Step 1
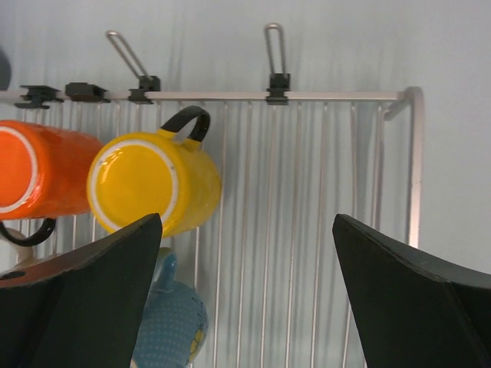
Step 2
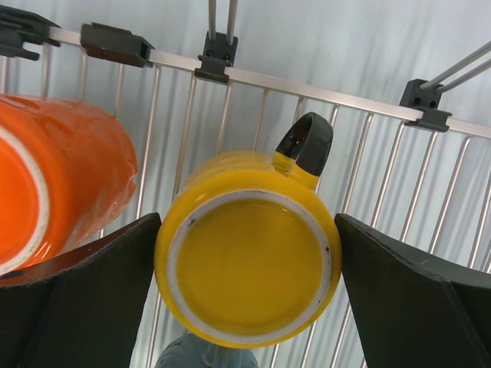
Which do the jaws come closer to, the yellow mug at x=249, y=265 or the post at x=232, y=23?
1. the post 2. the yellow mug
2
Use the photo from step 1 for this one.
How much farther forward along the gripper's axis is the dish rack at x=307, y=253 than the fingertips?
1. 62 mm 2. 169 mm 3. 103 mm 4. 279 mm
1
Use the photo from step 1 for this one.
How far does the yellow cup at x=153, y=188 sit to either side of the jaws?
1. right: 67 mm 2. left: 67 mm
2
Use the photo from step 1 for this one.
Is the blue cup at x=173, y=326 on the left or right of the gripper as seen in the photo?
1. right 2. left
2
